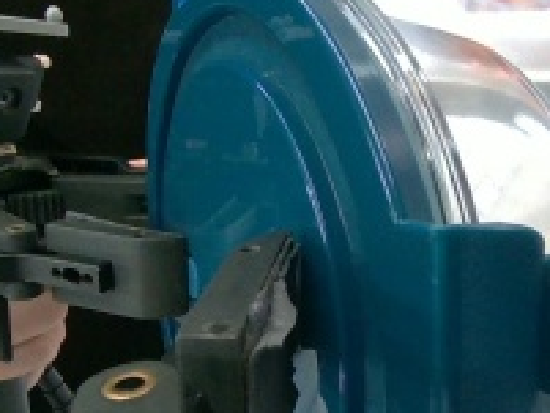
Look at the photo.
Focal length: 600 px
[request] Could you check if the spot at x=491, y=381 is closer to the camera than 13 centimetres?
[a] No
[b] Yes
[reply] b
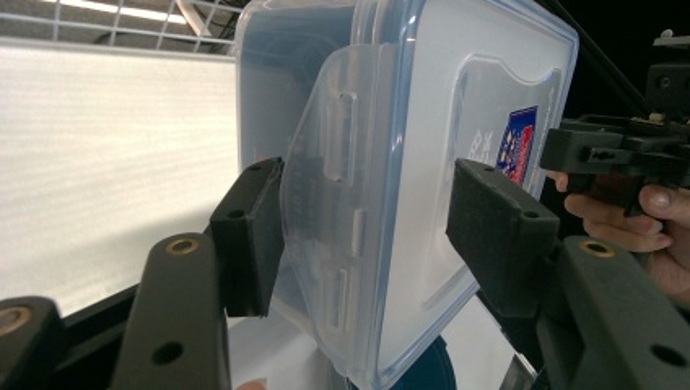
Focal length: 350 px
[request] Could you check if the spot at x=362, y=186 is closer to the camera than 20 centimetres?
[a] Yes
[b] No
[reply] a
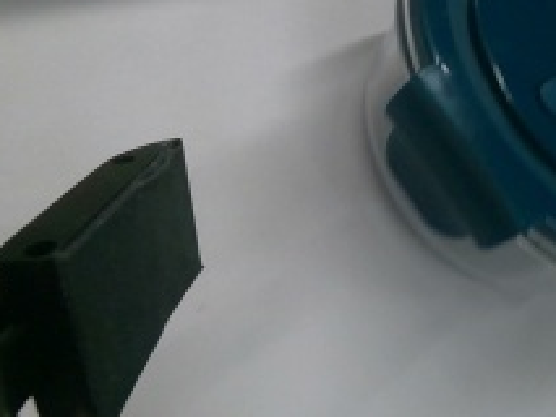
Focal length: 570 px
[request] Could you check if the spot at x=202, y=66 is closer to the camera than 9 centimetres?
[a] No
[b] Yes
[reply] a
